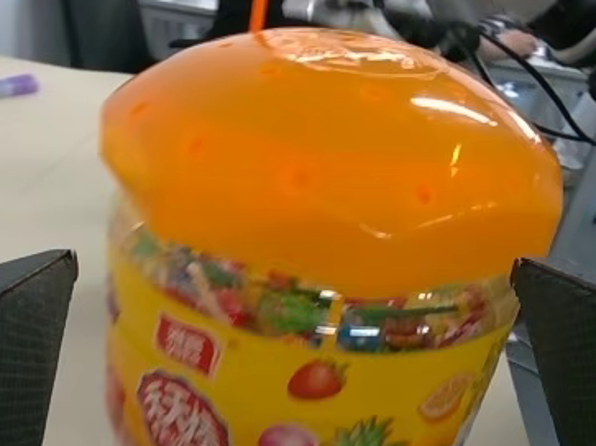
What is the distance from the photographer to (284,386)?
0.551 feet

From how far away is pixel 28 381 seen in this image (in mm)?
77

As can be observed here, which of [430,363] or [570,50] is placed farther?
[570,50]

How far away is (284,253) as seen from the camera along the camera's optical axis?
151 millimetres

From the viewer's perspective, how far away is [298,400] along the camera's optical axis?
17.0cm

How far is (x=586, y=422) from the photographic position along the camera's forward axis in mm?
81

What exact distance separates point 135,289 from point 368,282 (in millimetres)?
70

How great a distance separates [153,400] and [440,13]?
14.23 inches

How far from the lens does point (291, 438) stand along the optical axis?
0.580 ft

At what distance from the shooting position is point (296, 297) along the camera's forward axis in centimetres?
15.7

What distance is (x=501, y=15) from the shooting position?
45.8 centimetres

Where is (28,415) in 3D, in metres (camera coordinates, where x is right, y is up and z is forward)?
(-0.033, -0.024, 0.077)

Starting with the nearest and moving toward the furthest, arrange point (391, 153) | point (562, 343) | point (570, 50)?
point (562, 343), point (391, 153), point (570, 50)

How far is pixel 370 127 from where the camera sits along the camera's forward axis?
15.7cm

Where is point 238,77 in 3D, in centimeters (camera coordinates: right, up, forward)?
(-1.6, 3.9, 17.0)

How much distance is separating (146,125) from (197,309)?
0.166ft

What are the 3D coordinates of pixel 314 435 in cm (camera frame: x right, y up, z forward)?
(0.4, -5.8, 17.6)

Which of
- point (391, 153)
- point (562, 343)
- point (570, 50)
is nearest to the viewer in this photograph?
point (562, 343)

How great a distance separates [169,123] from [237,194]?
2.9 cm

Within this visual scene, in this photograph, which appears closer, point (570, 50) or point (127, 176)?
point (127, 176)

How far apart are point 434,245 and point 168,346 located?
0.261ft

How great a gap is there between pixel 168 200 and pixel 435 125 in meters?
0.07
